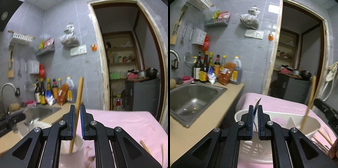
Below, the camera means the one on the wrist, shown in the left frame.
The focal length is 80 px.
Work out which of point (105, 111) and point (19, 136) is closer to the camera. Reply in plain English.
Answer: Of point (105, 111) and point (19, 136), nearest the camera position is point (19, 136).
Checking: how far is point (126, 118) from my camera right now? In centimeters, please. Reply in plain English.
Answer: The distance from the camera to point (126, 118) is 34.8 cm.
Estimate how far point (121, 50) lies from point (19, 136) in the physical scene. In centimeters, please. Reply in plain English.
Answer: A string stretched from point (19, 136) to point (121, 50) would measure 227.2 cm.
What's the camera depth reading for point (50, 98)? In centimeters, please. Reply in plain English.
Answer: Seen from the camera, point (50, 98) lies at a depth of 71.5 cm.
